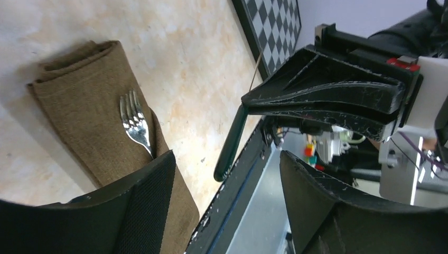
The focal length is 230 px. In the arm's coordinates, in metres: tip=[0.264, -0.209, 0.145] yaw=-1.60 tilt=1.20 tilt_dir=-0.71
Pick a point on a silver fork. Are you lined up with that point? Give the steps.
Silver fork: pixel (132, 119)
Where the gripper would land, going straight down: (124, 144)
Offset right in the image ≈ 0.011 m
Offset up in the image ≈ 0.022 m
Image right, in the arm's axes = (cos(yaw), sin(yaw)) = (cos(-1.60), sin(-1.60)) = (-0.029, -1.000)
Image up, in the arm's axes = (-sin(yaw), cos(yaw)) = (1.000, -0.029)
Move = offset right · image right + offset up · image up = 0.011 · (-0.029, -1.000) + 0.022 · (1.000, -0.029) = (0.022, -0.012) m
New position = tip + move = (0.264, -0.209) + (0.022, -0.012) = (0.286, -0.221) m
Distance to move = √(0.022² + (-0.012)²) = 0.025 m
Lined up (within 0.02 m)? 0.025 ≥ 0.02, so no
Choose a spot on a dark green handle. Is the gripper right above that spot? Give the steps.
Dark green handle: pixel (226, 158)
Where the gripper would land, going straight down: (124, 144)
Offset right in the image ≈ 0.020 m
Offset up in the image ≈ -0.006 m
Image right, in the arm's axes = (cos(yaw), sin(yaw)) = (cos(-1.60), sin(-1.60)) = (-0.029, -1.000)
Image up, in the arm's axes = (-sin(yaw), cos(yaw)) = (1.000, -0.029)
Move = offset right · image right + offset up · image up = 0.020 · (-0.029, -1.000) + (-0.006) · (1.000, -0.029) = (-0.007, -0.020) m
New position = tip + move = (0.264, -0.209) + (-0.007, -0.020) = (0.257, -0.229) m
Distance to move = √((-0.007)² + (-0.020)²) = 0.021 m
Lined up (within 0.02 m)? 0.021 ≥ 0.02, so no
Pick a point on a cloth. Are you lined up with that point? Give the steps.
Cloth: pixel (84, 80)
Where the gripper would land, going straight down: (124, 144)
Offset right in the image ≈ -0.041 m
Offset up in the image ≈ 0.051 m
Image right, in the arm's axes = (cos(yaw), sin(yaw)) = (cos(-1.60), sin(-1.60)) = (-0.029, -1.000)
Image up, in the arm's axes = (-sin(yaw), cos(yaw)) = (1.000, -0.029)
Move = offset right · image right + offset up · image up = -0.041 · (-0.029, -1.000) + 0.051 · (1.000, -0.029) = (0.052, 0.040) m
New position = tip + move = (0.264, -0.209) + (0.052, 0.040) = (0.316, -0.169) m
Distance to move = √(0.052² + 0.040²) = 0.066 m
Lined up (within 0.02 m)? 0.066 ≥ 0.02, so no
